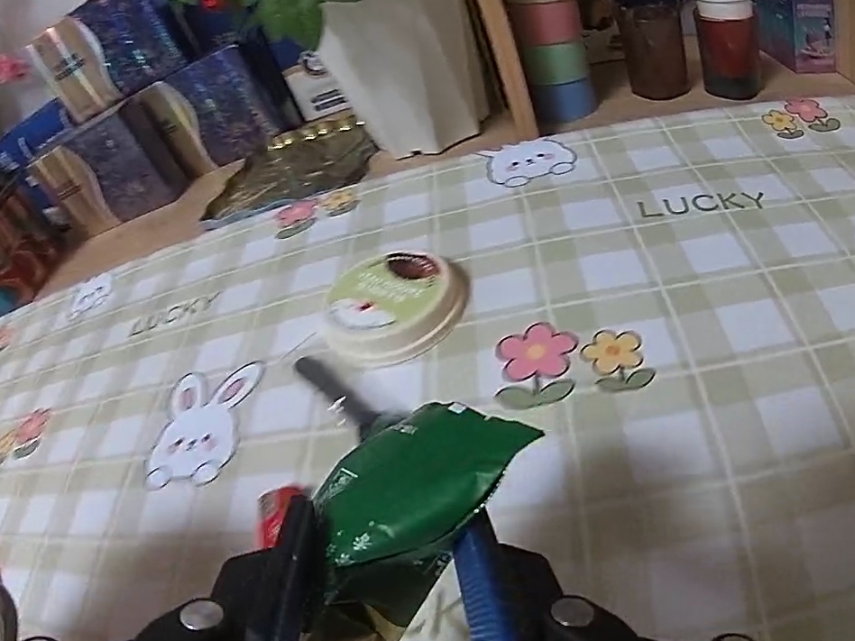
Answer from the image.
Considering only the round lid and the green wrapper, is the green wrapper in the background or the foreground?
The foreground.
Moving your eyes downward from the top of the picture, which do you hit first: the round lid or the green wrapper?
The round lid.
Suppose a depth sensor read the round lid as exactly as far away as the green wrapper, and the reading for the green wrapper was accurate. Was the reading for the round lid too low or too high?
Too low.
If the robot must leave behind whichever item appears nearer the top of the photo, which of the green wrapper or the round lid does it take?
The green wrapper.
